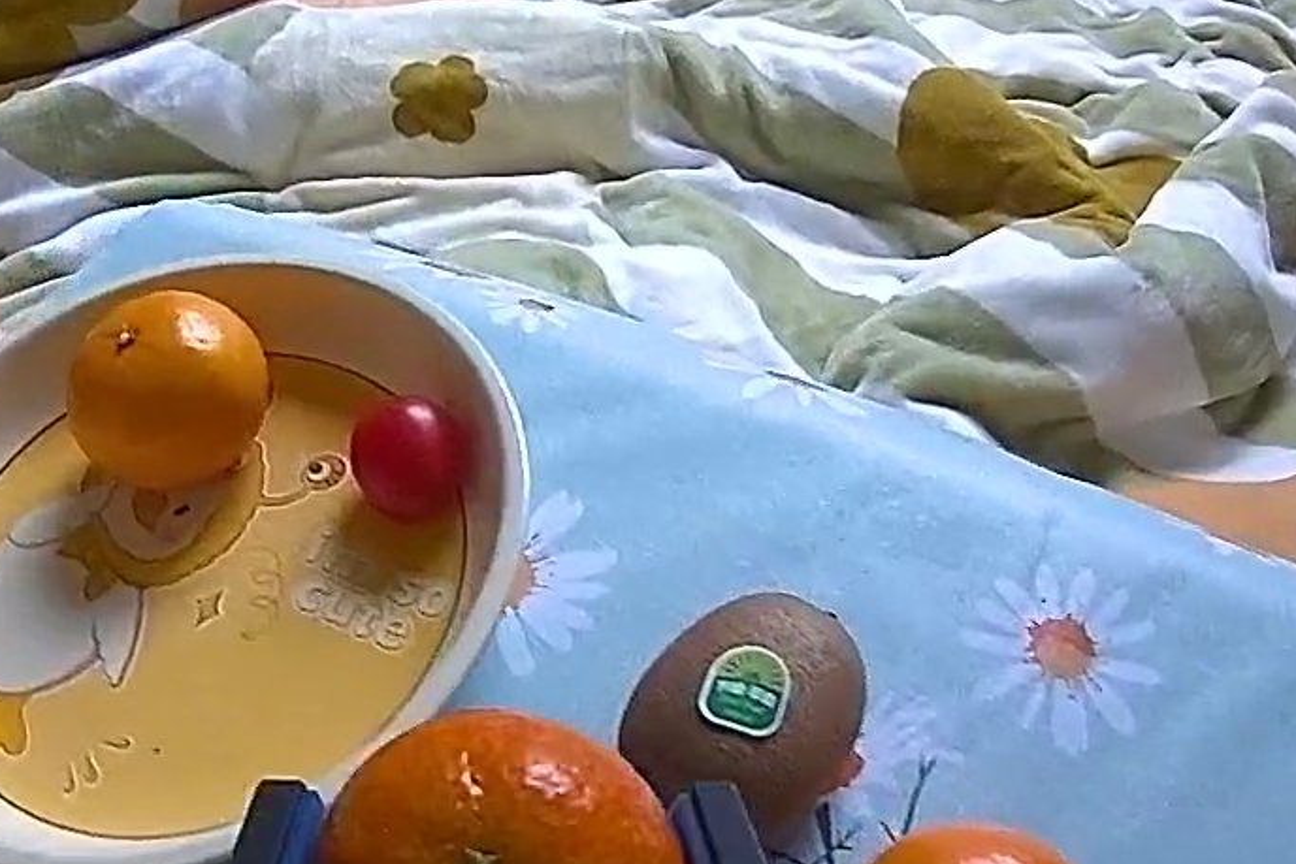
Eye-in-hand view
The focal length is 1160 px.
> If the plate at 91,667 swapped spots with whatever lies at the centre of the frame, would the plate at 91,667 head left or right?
right
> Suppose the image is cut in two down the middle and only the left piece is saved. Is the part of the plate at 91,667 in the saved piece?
yes
